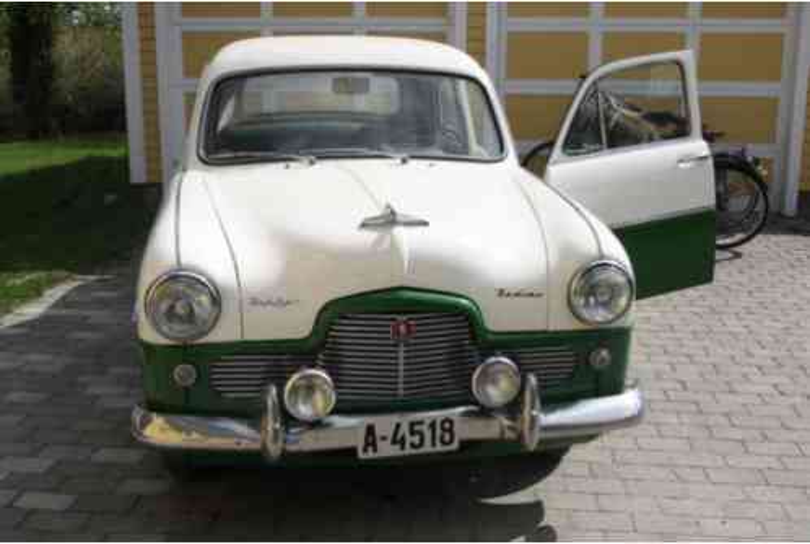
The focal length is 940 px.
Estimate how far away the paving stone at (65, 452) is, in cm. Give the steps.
Opposite edges: (39, 453), (91, 453)
Real size ~ 24.0 cm
Size in the image = 91 - 39 = 52 px
Depth = focal length * real size / size in the image = 940 * 24.0 / 52 = 433.8 cm
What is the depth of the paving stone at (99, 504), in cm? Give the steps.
Opposite edges: (73, 502), (137, 502)
Real size ~ 26.4 cm
Size in the image = 137 - 73 = 64 px
Depth = focal length * real size / size in the image = 940 * 26.4 / 64 = 387.8 cm
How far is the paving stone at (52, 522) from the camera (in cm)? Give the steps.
Opposite edges: (24, 521), (85, 524)
Real size ~ 24.1 cm
Size in the image = sqrt((85 - 24)**2 + (524 - 521)**2) = 61 px
Depth = focal length * real size / size in the image = 940 * 24.1 / 61 = 371.4 cm
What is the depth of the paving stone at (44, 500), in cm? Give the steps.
Opposite edges: (16, 500), (72, 503)
Real size ~ 23.4 cm
Size in the image = sqrt((72 - 16)**2 + (503 - 500)**2) = 56 px
Depth = focal length * real size / size in the image = 940 * 23.4 / 56 = 392.8 cm
